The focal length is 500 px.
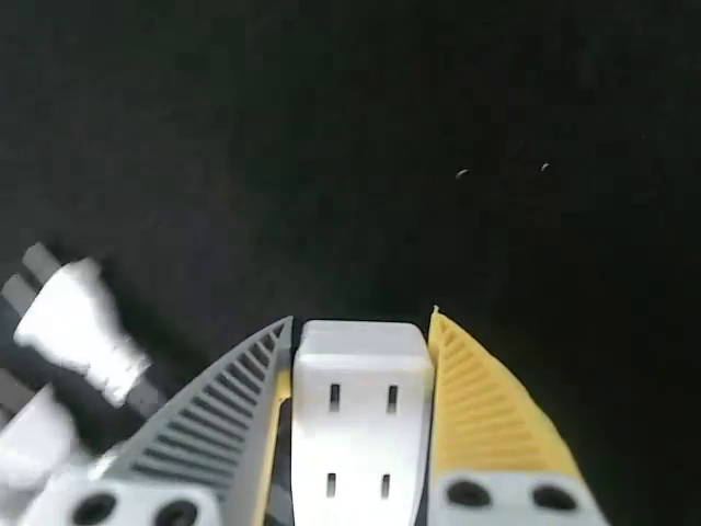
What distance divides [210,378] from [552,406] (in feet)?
0.33

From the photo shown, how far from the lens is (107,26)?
0.15 meters

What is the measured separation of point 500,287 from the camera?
0.14 metres

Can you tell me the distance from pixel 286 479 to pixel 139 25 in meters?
0.15

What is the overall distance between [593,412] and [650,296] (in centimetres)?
3.7

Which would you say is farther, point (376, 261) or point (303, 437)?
point (376, 261)

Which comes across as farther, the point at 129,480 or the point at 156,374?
the point at 156,374

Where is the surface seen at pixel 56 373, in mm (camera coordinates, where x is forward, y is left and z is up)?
(168, 95, -39)

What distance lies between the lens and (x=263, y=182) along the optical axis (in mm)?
149

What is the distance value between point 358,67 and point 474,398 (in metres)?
0.09

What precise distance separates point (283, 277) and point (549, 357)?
0.268 ft

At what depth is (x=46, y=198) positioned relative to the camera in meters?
0.16

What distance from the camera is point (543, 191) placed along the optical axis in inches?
5.47

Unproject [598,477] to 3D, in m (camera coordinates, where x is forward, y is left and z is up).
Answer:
(0.148, -0.077, -0.065)

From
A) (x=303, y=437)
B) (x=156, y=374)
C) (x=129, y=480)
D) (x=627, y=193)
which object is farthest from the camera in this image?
(x=156, y=374)

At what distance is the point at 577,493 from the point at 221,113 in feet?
0.42

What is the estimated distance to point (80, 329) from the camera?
6.12 inches

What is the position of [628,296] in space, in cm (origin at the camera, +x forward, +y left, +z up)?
(14.0, -8.1, -1.1)

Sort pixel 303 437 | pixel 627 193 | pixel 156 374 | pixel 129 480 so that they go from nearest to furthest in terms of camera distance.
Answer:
pixel 129 480 < pixel 303 437 < pixel 627 193 < pixel 156 374

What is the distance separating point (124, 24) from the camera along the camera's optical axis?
0.485 feet

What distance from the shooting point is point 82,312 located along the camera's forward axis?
0.499 ft

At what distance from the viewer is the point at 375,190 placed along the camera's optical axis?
145 millimetres
